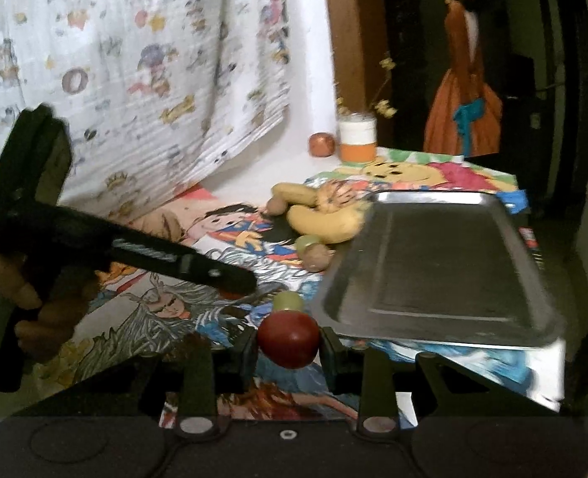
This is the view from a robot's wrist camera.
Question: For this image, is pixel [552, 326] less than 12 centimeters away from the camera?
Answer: No

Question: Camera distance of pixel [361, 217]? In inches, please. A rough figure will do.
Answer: 12 inches

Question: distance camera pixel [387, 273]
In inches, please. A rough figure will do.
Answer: 11 inches

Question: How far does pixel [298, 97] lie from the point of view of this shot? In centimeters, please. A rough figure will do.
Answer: 72 centimeters

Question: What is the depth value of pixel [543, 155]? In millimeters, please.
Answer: 1532 millimeters

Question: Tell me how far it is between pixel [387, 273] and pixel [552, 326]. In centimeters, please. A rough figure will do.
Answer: 16 centimeters

